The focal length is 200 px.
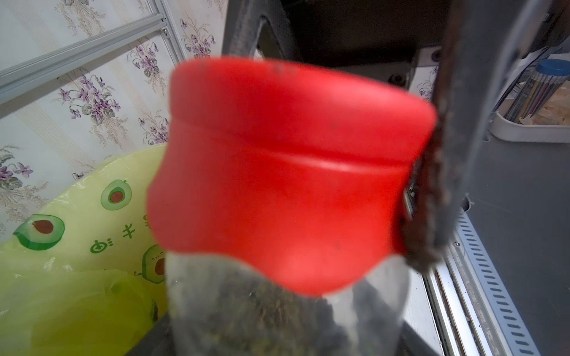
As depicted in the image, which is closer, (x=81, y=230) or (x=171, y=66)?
(x=81, y=230)

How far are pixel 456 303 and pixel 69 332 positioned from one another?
22.64 inches

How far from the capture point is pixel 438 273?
16.43 inches

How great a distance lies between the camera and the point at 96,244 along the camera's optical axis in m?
0.28

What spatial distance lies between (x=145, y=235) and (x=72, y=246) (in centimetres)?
8.5

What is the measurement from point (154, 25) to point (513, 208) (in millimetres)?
1074

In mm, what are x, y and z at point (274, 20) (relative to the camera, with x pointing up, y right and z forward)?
(54, -2, 75)

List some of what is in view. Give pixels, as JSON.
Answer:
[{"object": "jar", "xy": [246, 317]}]

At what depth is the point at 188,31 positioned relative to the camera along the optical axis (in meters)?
0.66

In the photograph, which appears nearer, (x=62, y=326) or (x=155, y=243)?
(x=62, y=326)

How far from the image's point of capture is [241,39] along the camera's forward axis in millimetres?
65

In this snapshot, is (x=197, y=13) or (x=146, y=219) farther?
(x=197, y=13)

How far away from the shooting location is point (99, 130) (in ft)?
1.62

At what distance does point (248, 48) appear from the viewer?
0.07 m

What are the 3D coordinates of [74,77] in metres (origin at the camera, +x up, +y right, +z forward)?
(0.204, -0.458, 0.442)

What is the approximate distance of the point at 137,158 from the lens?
29.4cm

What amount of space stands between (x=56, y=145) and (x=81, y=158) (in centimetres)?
4.9

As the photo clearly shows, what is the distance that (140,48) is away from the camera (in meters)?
0.58
